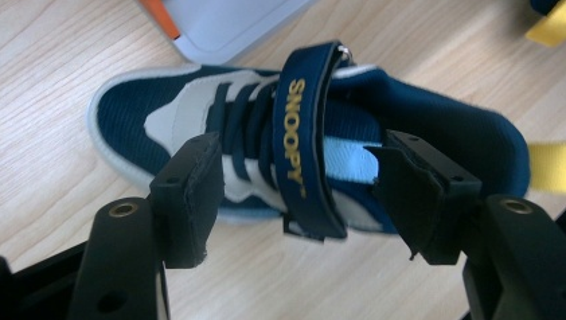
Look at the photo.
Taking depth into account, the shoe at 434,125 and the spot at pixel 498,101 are 14.9 cm apart.
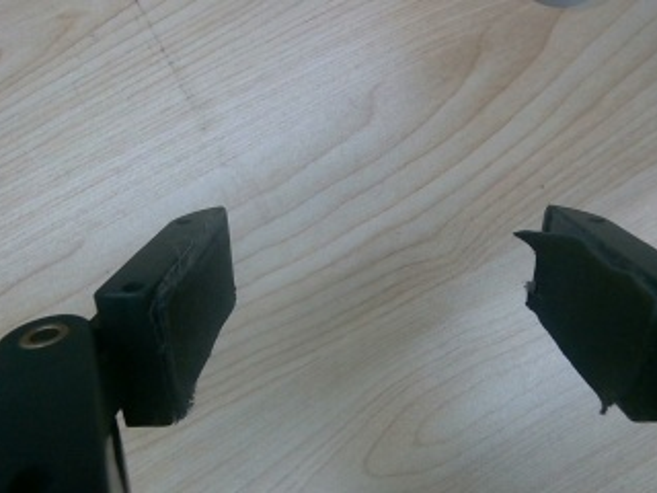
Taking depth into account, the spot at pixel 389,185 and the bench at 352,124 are 3.0 cm apart.
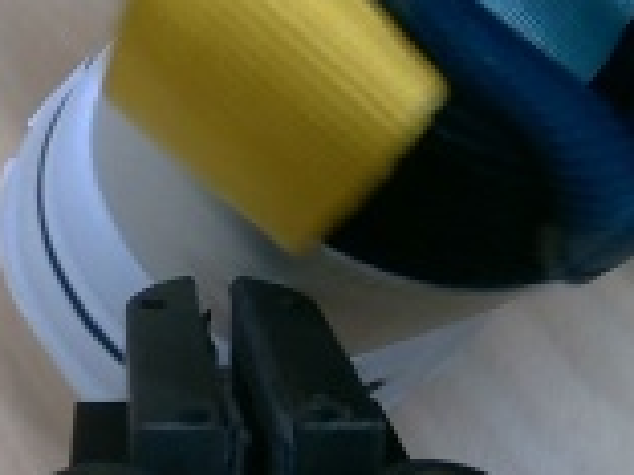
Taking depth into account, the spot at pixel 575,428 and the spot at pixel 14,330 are 11.2 cm apart.
